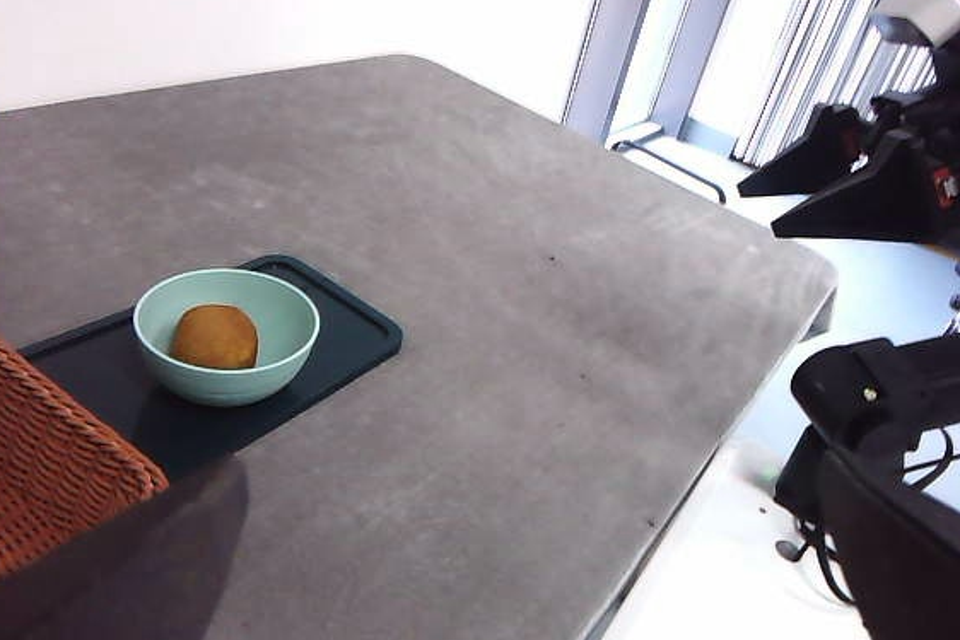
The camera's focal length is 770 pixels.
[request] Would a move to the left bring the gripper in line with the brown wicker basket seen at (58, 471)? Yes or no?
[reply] yes
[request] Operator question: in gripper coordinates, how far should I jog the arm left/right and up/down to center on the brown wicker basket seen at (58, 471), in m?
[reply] 0.271 m left / 0.182 m down
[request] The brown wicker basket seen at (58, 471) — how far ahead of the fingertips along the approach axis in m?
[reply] roughly 0.271 m
